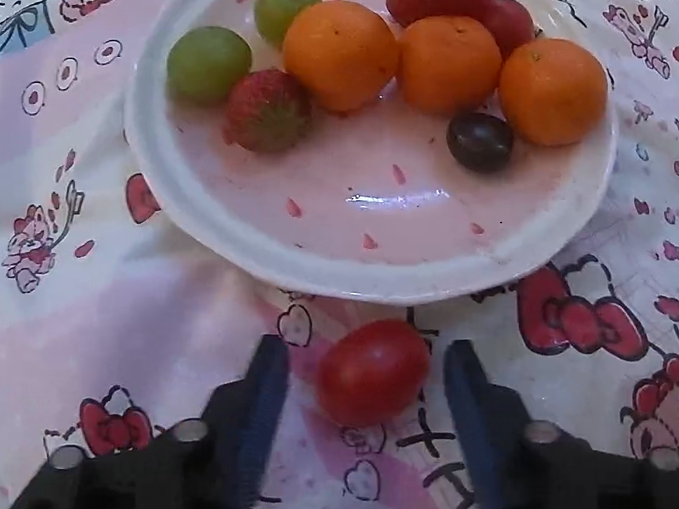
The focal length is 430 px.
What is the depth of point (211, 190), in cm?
13.8
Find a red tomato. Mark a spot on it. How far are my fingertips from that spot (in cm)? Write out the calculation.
Where the fingertips would meet: at (364, 352), depth: about 13.1 cm
Red tomato: at (375, 370), depth: about 11.8 cm
Ahead = object depth - fingertip depth = 11.8 - 13.1 = -1.3 cm
Right of the fingertips: about 0.3 cm
Down from the fingertips: about 0.2 cm
Distance = sqrt(ahead^2 + right^2 + down^2) = sqrt((-1.3)^2 + 0.3^2 + 0.2^2) = 1.3 cm
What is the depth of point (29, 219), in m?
0.143
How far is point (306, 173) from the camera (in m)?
0.160
